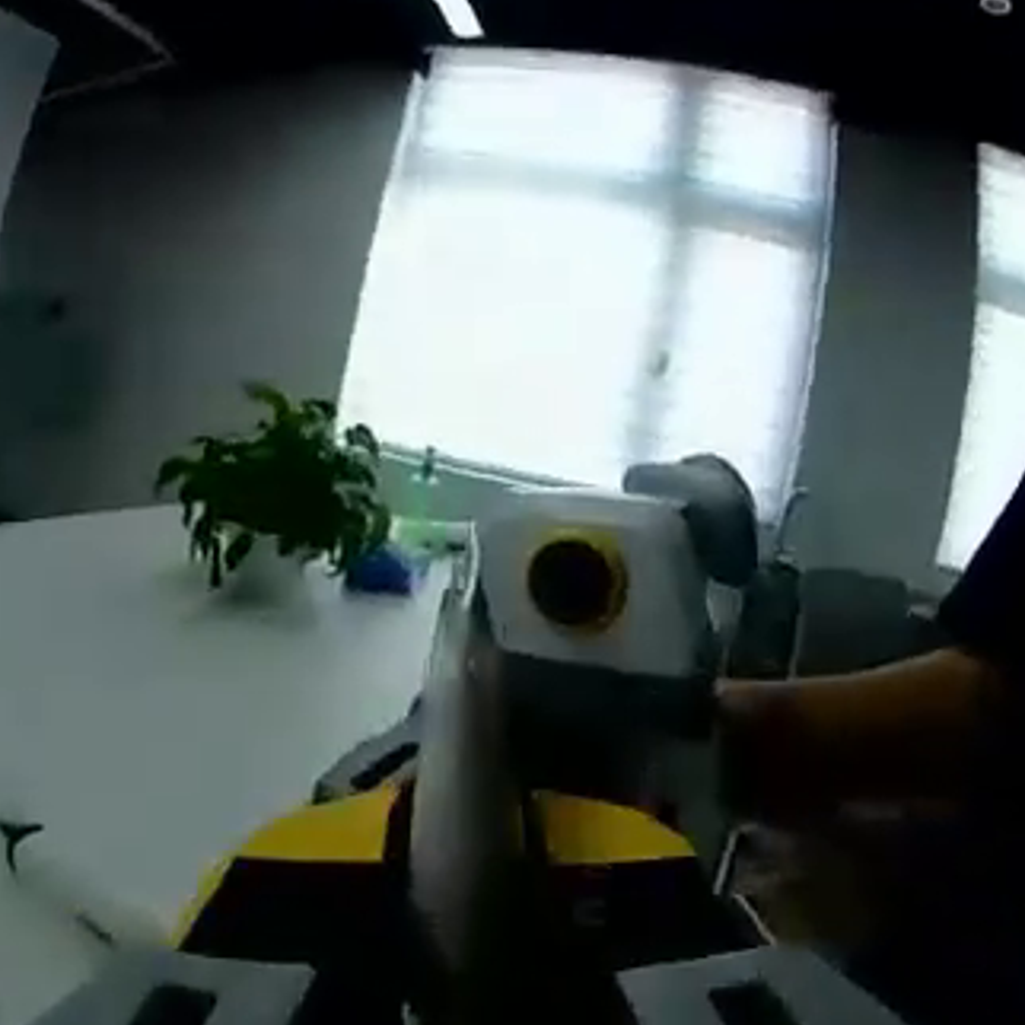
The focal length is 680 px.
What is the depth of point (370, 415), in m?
2.717
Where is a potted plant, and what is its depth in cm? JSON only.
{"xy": [284, 494], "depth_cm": 103.5}
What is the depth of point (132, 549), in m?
1.201
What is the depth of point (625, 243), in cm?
241.8
